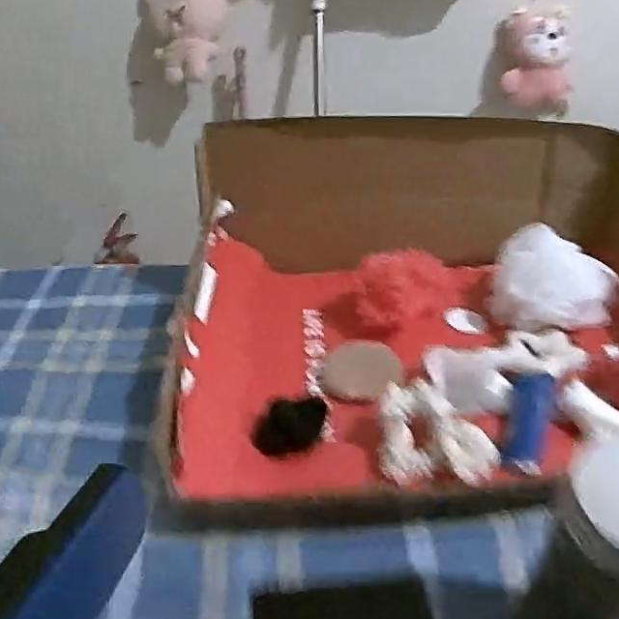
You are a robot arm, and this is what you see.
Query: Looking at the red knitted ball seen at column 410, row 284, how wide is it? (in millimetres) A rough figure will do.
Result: 74mm.
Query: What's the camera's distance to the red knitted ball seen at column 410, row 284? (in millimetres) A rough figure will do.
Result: 424mm.
